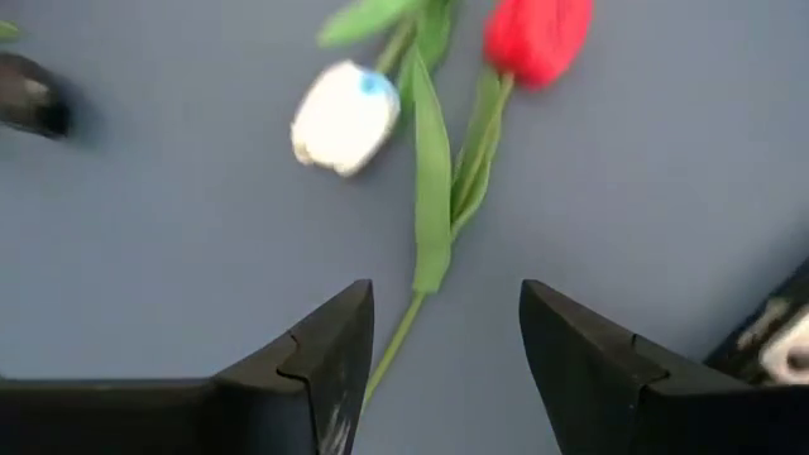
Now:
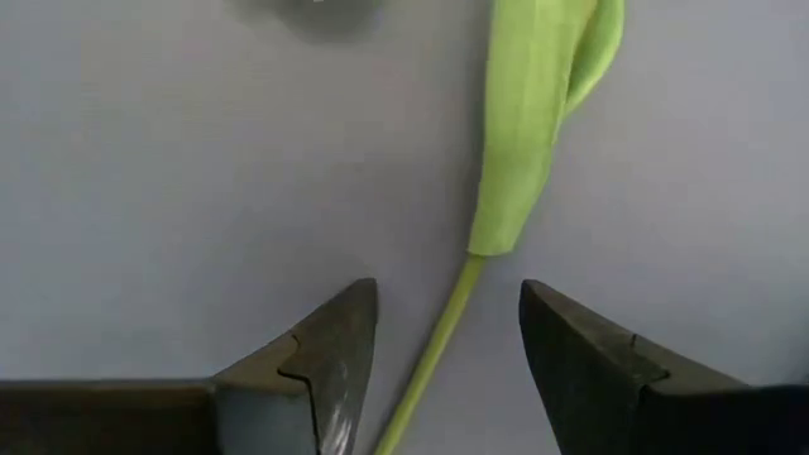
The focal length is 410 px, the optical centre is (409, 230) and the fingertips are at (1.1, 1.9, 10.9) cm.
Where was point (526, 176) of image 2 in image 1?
[440, 253]
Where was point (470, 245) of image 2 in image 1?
[416, 287]
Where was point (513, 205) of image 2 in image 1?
[435, 267]
